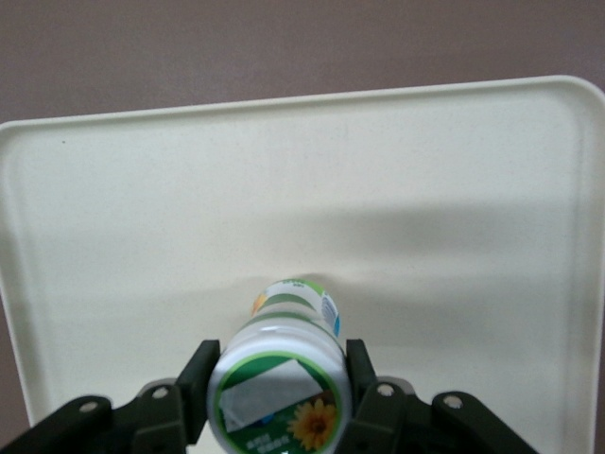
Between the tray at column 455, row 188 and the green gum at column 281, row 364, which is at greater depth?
tray
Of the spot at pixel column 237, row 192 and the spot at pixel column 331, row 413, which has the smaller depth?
spot at pixel column 331, row 413
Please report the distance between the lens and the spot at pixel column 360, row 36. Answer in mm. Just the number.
214
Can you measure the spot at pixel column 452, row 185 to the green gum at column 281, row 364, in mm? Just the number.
157
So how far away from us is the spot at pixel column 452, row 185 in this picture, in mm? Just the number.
223
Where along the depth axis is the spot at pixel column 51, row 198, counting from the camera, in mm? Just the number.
241
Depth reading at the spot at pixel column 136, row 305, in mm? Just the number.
250
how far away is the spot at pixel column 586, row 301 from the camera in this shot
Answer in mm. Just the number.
229
